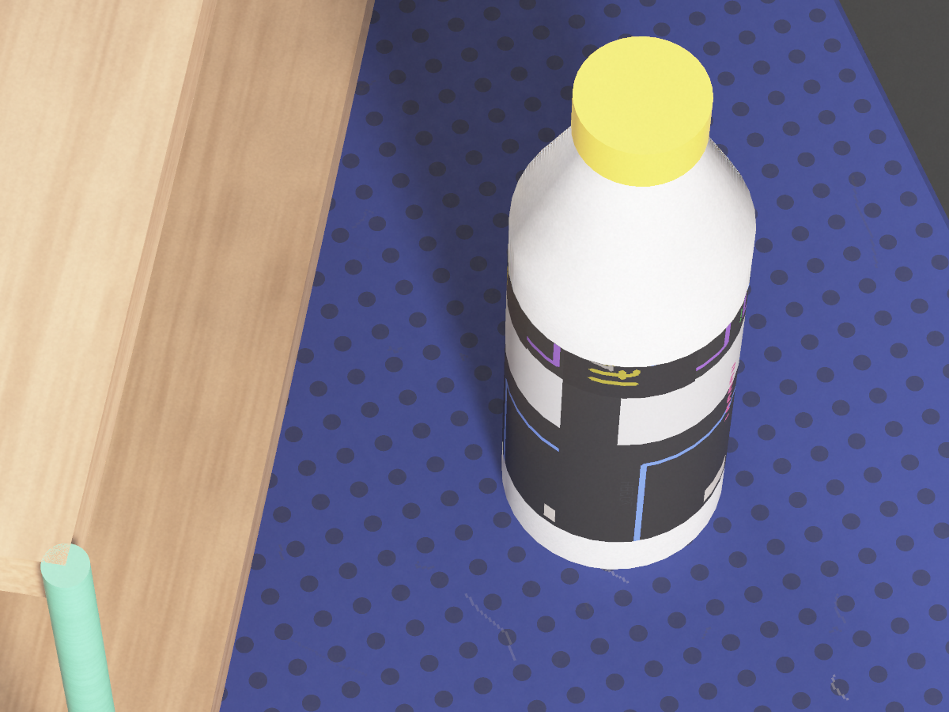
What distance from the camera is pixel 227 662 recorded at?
0.989m

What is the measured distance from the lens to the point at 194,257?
3.388 feet

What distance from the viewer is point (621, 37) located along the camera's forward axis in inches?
42.68

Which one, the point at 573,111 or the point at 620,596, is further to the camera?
the point at 620,596

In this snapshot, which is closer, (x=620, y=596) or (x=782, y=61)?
(x=620, y=596)

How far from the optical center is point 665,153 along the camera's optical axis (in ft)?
2.834

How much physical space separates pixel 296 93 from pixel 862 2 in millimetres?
1153

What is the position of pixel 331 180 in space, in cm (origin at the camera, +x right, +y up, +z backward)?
(-3.7, 4.5, -105.3)

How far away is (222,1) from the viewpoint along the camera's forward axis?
42.15 inches

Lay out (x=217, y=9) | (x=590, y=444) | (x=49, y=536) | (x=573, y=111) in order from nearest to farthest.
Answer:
1. (x=49, y=536)
2. (x=573, y=111)
3. (x=590, y=444)
4. (x=217, y=9)

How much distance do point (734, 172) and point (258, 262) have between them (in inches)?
6.53

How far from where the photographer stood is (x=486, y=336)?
103.9cm

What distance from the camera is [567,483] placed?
974 mm

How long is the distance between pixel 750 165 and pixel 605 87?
0.653 ft

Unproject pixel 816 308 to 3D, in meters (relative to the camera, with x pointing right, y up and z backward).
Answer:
(0.088, 0.012, -1.044)

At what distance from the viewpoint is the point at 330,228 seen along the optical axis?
105.5 centimetres

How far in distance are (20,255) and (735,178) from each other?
0.204 metres
